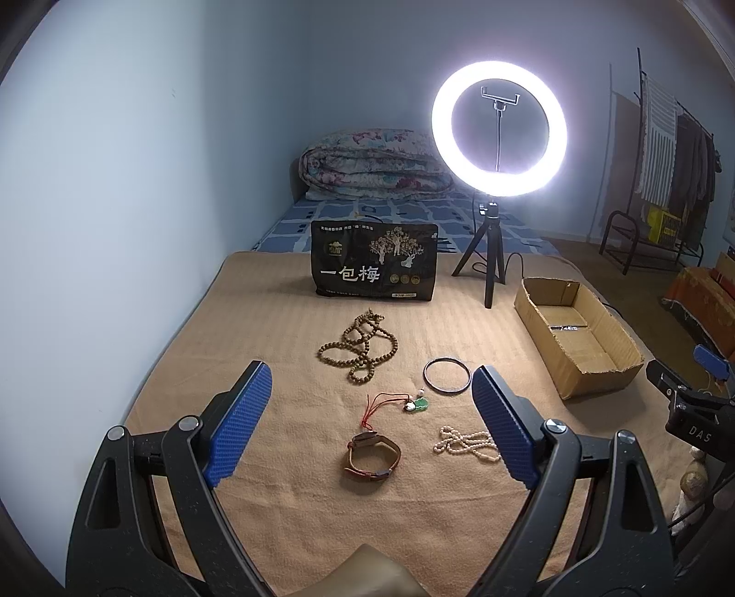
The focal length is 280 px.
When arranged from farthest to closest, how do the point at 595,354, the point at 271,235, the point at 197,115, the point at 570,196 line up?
the point at 570,196
the point at 271,235
the point at 197,115
the point at 595,354

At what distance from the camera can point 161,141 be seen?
351 mm

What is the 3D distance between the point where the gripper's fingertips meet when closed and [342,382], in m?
0.26

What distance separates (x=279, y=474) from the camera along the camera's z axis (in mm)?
254

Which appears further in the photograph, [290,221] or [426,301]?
[290,221]

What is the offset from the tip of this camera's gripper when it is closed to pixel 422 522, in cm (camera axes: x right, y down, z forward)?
(5.5, 19.9, 7.9)

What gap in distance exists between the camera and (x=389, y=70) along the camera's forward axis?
4.094 ft

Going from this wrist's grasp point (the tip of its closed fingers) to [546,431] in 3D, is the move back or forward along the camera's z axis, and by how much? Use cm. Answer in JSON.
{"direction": "back", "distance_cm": 6.5}

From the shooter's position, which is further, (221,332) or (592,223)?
(592,223)

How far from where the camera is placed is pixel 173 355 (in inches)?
15.26

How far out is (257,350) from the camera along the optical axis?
0.42 metres

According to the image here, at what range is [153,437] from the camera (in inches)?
2.40

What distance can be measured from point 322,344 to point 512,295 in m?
0.41

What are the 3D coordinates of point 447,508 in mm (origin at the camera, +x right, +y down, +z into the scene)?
(81, 227, 221)

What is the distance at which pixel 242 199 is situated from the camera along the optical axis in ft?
2.37

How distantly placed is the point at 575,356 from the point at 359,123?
1.54 meters

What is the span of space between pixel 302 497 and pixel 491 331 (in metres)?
0.40

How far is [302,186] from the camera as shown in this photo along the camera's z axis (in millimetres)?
1318

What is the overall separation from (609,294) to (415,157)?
4.212 ft

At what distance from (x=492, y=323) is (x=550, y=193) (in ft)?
5.77

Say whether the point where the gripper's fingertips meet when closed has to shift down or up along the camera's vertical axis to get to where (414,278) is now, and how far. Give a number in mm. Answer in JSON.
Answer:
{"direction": "up", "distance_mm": 57}

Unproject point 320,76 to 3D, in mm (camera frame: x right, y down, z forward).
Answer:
(-271, -1212, 1253)

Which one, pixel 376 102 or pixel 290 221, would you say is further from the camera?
pixel 376 102

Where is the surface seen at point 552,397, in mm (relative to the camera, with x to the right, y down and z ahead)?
(268, 156, 329)

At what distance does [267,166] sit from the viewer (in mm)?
871

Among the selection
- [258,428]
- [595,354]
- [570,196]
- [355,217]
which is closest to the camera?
[258,428]

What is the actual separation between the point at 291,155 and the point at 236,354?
99.8 centimetres
